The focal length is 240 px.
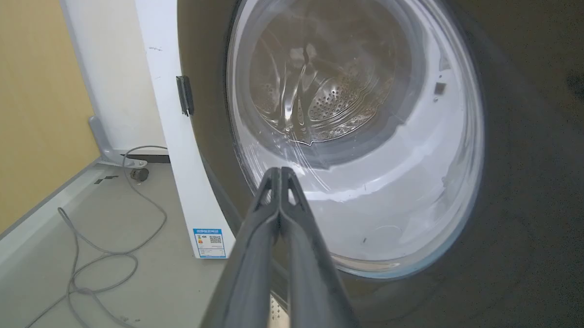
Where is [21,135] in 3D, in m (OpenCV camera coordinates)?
(-0.815, -0.086, 0.650)

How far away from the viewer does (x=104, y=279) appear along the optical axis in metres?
0.599

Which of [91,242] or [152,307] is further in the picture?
[91,242]

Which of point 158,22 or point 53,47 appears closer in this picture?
point 158,22

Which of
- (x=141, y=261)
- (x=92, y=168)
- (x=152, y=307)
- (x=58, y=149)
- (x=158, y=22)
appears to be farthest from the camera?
(x=92, y=168)

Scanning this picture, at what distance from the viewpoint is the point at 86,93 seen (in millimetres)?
866

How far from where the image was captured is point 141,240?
0.711 metres

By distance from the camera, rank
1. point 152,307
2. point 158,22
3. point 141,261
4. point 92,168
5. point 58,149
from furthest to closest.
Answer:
point 92,168 → point 58,149 → point 141,261 → point 152,307 → point 158,22

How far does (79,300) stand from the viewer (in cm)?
54.9

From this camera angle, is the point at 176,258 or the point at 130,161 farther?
the point at 130,161

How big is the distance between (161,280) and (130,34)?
2.687 feet

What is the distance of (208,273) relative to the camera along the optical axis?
0.625 m

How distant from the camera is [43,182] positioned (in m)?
0.731

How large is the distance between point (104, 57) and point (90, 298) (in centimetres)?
80.7

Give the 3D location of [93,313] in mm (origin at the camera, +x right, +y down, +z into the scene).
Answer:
(-466, 354, 525)

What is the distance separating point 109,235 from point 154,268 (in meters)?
0.231

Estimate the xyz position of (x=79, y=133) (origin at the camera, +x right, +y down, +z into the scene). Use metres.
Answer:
(-0.806, -0.115, 0.849)

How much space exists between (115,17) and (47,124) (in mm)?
429

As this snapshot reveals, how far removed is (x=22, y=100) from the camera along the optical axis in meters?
0.641

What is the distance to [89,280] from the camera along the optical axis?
59.3cm

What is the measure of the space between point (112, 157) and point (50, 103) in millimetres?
301

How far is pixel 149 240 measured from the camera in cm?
71.5

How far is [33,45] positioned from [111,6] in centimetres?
26.7
